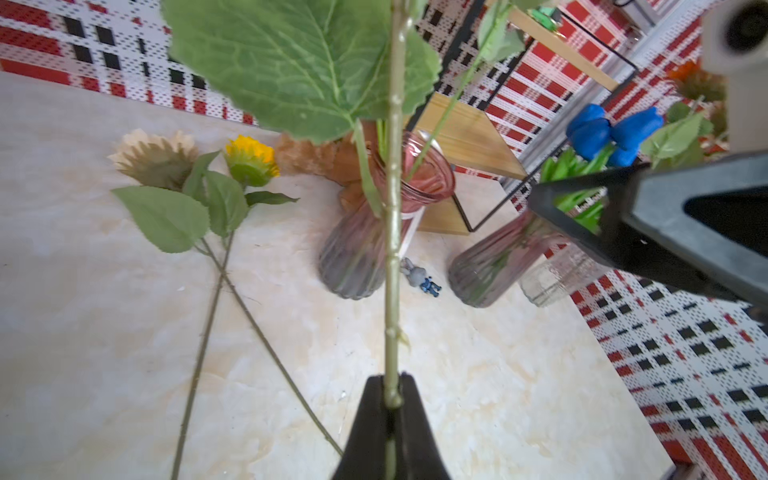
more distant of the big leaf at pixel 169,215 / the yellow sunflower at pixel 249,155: The yellow sunflower
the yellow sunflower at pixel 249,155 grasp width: 6.8 cm
